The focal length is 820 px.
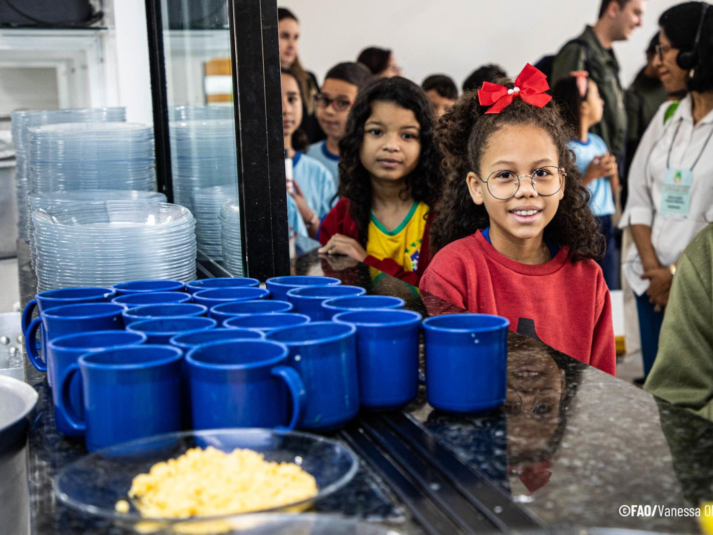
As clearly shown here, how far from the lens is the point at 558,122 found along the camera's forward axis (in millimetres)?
1881

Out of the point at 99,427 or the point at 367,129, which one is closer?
the point at 99,427

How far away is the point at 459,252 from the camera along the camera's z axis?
1839 millimetres

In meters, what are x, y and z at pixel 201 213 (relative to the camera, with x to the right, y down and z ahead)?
(-0.36, -0.13, 1.94)

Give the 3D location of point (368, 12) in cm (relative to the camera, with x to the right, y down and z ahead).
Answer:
(7, -154, 500)

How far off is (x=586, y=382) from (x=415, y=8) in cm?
434

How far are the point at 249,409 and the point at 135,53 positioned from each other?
213 cm

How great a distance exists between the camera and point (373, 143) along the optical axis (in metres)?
2.61

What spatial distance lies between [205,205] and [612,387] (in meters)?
1.13

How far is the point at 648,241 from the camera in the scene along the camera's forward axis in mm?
3544

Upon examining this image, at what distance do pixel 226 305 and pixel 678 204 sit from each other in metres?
2.66

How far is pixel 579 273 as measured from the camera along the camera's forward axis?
1845 millimetres

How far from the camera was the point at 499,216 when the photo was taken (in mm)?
1801

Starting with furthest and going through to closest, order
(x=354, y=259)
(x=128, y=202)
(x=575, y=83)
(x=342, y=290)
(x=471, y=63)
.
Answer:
(x=471, y=63)
(x=575, y=83)
(x=354, y=259)
(x=128, y=202)
(x=342, y=290)

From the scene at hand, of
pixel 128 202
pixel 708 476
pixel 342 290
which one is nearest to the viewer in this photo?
pixel 708 476

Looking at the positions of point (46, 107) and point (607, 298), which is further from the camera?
point (46, 107)

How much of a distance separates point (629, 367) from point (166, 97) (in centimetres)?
333

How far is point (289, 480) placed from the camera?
758 millimetres

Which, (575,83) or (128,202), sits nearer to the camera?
(128,202)

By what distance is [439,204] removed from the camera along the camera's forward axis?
7.00 ft

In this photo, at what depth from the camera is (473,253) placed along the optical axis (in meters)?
1.84

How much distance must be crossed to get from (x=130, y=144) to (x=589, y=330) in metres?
1.32

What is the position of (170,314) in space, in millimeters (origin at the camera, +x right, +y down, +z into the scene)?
(-259, 65, 1148)
